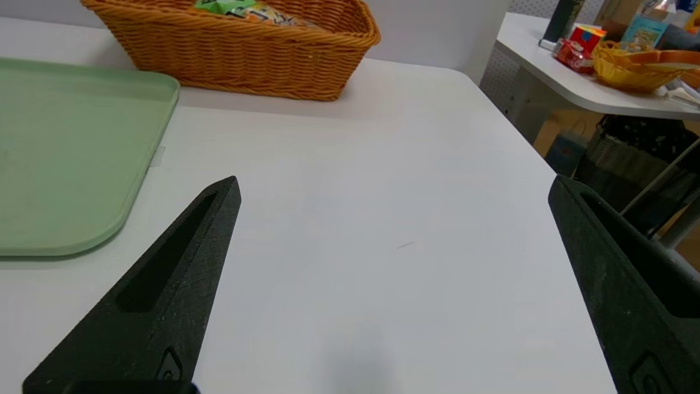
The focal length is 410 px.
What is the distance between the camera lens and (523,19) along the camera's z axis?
106.9 cm

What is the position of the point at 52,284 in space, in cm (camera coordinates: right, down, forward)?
(-17.3, 5.1, 23.6)

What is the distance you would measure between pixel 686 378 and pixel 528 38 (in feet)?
3.272

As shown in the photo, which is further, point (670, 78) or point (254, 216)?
point (670, 78)

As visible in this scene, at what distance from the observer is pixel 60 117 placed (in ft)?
1.206

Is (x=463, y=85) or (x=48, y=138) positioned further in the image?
(x=463, y=85)

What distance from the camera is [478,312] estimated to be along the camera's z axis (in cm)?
26.8

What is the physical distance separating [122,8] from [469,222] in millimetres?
363

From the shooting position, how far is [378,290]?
26.9 centimetres

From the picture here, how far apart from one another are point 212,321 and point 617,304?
0.681ft

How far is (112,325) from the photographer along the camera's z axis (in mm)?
69

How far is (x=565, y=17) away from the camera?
2.767ft

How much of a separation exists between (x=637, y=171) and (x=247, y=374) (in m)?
1.526

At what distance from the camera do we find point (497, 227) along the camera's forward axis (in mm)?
345

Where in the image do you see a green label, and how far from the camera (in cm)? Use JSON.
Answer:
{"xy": [239, 7], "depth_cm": 46.3}

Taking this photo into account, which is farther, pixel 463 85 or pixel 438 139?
pixel 463 85

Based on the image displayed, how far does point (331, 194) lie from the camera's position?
34.4cm

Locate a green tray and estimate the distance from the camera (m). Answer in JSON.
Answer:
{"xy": [43, 161], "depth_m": 0.318}

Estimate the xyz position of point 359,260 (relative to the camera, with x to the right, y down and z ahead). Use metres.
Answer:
(0.007, 0.045, 0.289)
